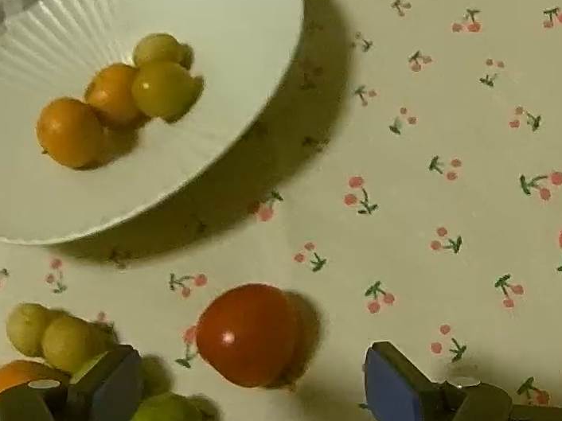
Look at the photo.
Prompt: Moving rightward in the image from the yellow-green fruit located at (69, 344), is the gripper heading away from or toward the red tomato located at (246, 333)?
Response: Toward

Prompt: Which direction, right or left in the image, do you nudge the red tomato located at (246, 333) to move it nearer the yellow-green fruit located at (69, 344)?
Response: Left

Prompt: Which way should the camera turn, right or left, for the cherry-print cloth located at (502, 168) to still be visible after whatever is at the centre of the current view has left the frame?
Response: Right

